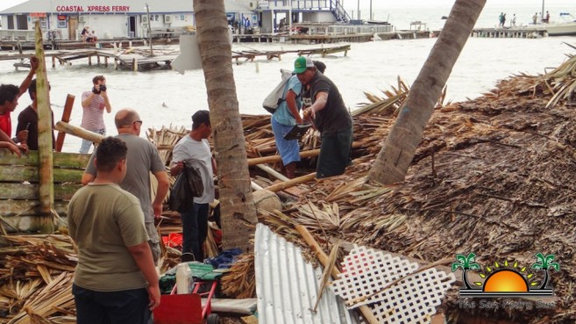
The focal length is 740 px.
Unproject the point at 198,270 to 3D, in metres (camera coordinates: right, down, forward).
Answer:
(-0.72, 0.88, 5.98)

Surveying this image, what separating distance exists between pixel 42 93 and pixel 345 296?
415 cm

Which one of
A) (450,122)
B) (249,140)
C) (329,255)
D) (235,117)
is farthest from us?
(249,140)

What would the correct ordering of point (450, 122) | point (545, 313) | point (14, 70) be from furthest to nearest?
1. point (14, 70)
2. point (450, 122)
3. point (545, 313)

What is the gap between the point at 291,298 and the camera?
17.0ft

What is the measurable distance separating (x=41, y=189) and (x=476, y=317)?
4.61 m

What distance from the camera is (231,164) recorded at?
6.81 m

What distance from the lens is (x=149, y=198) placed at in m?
5.85

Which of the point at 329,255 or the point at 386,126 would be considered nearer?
the point at 329,255

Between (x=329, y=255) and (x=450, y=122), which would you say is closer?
(x=329, y=255)

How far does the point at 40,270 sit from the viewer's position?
22.0 ft

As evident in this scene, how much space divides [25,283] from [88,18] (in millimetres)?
65790

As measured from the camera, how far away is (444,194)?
6117 mm

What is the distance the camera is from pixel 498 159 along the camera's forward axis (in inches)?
256

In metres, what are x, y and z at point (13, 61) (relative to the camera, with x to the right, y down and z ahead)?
(-21.83, -7.95, 58.84)

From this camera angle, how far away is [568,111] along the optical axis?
287 inches

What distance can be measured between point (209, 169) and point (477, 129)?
2826 mm

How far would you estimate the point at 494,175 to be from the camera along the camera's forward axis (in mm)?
6117

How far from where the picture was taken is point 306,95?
845 cm

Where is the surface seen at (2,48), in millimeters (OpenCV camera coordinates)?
(-24999, -9892, 64688)

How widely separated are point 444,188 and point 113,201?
9.86ft

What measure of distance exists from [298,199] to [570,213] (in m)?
2.83

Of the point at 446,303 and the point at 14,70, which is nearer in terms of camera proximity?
the point at 446,303
